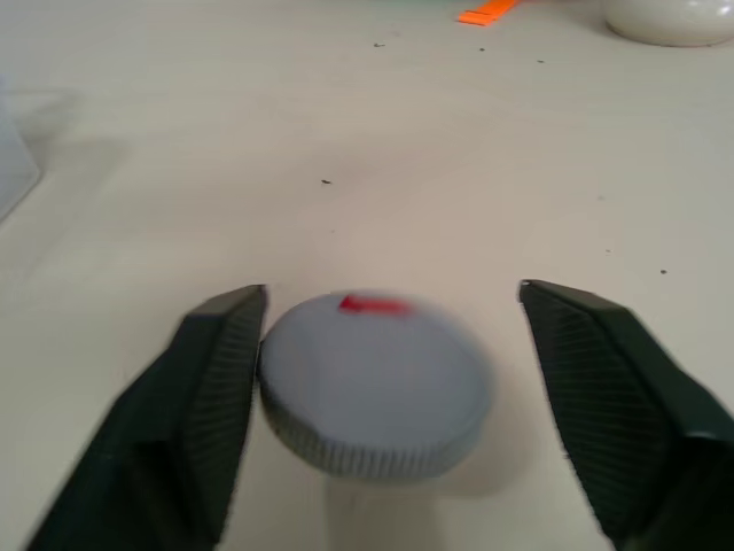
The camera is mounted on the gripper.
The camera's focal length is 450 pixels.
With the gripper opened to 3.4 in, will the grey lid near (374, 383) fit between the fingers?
Yes.

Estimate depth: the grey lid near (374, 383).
Somewhere near 8.4 cm.

